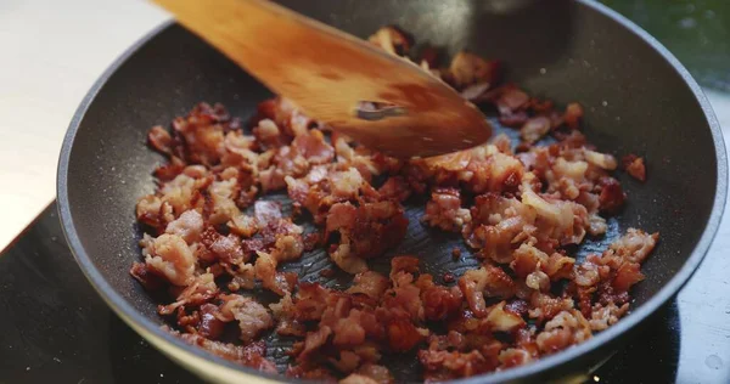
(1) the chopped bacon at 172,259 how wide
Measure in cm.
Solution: 1.6 cm
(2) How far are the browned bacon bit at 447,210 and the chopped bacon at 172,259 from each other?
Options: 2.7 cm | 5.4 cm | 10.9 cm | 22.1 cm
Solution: 10.9 cm
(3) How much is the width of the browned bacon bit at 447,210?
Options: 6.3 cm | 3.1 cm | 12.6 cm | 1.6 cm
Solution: 1.6 cm
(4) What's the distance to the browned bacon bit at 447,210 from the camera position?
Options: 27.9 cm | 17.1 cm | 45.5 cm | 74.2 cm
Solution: 45.5 cm
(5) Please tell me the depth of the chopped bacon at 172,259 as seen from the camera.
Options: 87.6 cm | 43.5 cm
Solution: 43.5 cm
